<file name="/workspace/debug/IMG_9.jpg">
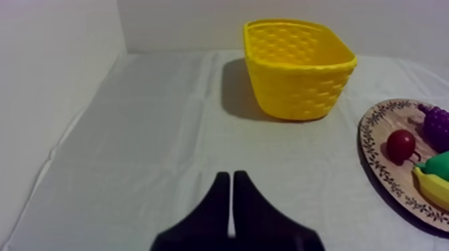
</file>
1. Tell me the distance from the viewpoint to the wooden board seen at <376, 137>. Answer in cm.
38.3
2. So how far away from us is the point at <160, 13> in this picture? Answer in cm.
62.5
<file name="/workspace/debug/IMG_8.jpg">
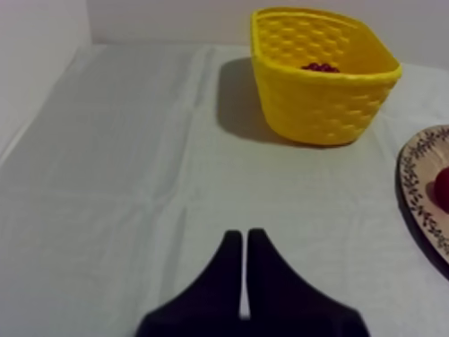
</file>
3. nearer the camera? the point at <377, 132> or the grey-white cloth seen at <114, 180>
grey-white cloth seen at <114, 180>
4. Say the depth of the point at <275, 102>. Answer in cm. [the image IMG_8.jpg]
40.5
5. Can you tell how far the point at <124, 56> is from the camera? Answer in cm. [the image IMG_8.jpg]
63.3
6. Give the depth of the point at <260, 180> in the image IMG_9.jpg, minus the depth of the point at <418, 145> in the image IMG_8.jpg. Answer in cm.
-8.3
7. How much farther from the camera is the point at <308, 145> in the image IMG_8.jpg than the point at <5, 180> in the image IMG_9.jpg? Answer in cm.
16.7
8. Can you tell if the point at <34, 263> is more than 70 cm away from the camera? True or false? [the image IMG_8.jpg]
false
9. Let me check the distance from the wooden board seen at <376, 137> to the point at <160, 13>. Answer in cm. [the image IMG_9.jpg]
58.4
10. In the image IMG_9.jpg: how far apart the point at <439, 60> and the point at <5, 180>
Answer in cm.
112.9
